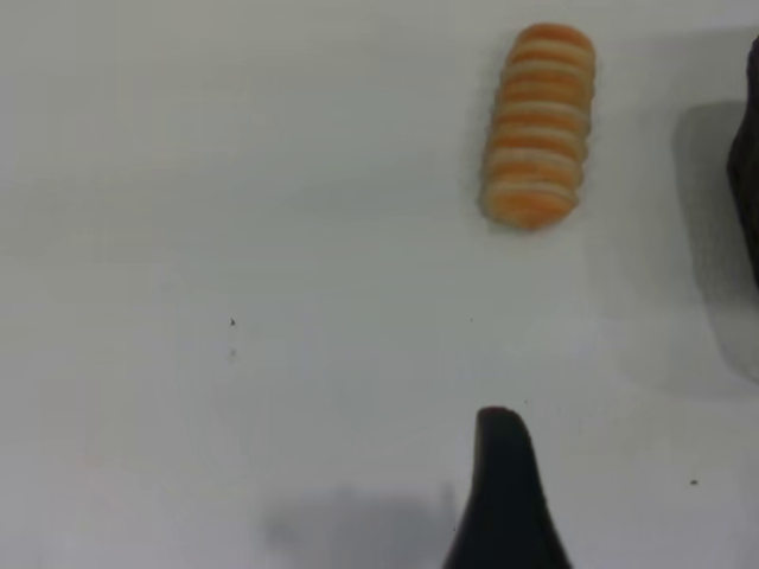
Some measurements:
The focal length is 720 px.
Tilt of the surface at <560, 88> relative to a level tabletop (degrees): 9°
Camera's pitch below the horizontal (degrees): 72°
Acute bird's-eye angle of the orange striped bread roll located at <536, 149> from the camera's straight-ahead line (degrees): 13°
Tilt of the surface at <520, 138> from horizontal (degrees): 19°
